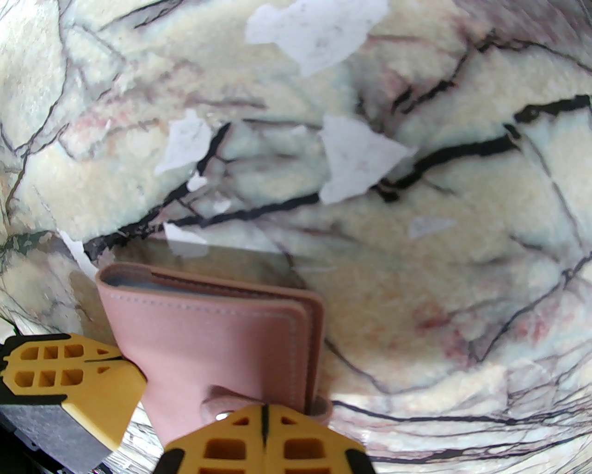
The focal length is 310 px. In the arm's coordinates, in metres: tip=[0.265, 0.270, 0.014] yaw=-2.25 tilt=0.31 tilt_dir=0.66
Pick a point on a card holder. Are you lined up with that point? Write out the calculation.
Card holder: pixel (214, 344)
Where the gripper would land: (274, 393)
Offset right in the image ≈ -0.018 m
Offset up in the image ≈ 0.019 m
Image right, in the arm's axes = (cos(yaw), sin(yaw)) = (cos(-2.25), sin(-2.25)) = (-0.628, -0.778)
Image up, in the arm's axes = (-sin(yaw), cos(yaw)) = (0.778, -0.628)
Move = offset right × image right + offset up × image up = -0.018 × (-0.628, -0.778) + 0.019 × (0.778, -0.628) = (0.026, 0.002) m
New position = tip + move = (0.265, 0.270) + (0.026, 0.002) = (0.291, 0.272) m
Distance to move = √(0.026² + 0.002²) = 0.026 m
Lined up (within 0.02 m)? 0.026 ≥ 0.02, so no
